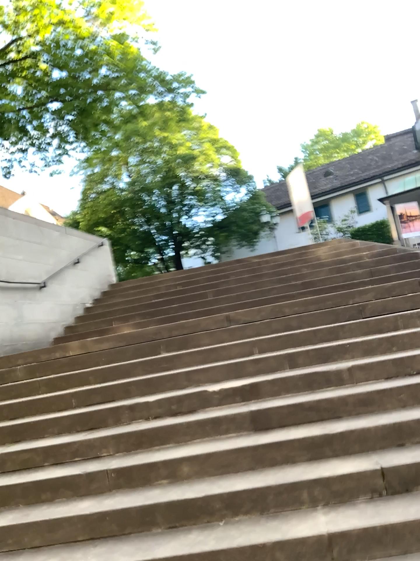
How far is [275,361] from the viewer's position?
13.1 ft

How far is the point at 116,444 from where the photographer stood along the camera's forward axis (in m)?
3.27

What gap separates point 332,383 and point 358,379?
0.19 metres

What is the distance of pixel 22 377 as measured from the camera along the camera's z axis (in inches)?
179

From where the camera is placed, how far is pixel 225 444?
3.06 m

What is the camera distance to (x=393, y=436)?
9.22 feet

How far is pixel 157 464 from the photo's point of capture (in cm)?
301

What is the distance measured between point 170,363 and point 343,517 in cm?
227

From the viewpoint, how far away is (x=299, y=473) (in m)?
2.65

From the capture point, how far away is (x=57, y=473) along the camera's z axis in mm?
3049

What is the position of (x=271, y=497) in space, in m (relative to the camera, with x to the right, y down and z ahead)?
(0.34, 1.21, 2.54)

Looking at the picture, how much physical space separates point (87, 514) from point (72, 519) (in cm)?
9

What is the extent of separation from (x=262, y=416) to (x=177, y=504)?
0.90 meters

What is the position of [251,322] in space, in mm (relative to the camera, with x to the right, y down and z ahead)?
(435, 486, 4781)

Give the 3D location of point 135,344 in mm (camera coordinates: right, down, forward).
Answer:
(-760, 720, 4852)

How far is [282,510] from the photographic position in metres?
2.46
